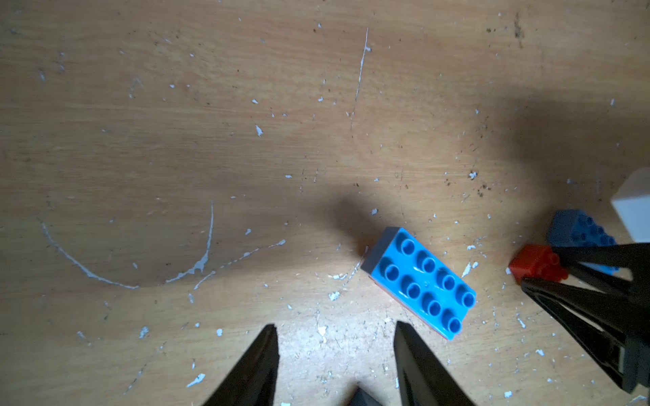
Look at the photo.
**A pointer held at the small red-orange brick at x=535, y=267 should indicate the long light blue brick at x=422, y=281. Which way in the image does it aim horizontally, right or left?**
Left.

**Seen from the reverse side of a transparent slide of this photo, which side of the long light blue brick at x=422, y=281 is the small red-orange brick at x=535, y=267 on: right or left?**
Left.

